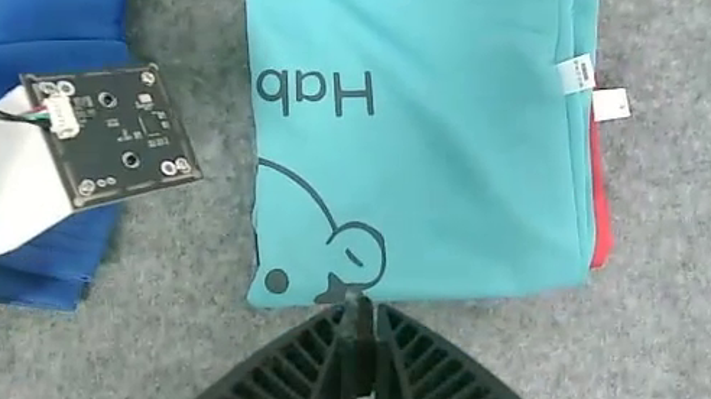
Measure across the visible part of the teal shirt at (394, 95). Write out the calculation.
Physical span: about 17.6 cm
Edge pixels: (252, 97), (626, 92)
Span in pixels = sqrt((626 - 252)^2 + (97 - 92)^2) = 374 px
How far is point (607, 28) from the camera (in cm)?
33.9
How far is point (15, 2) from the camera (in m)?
0.27
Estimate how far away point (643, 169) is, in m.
0.34
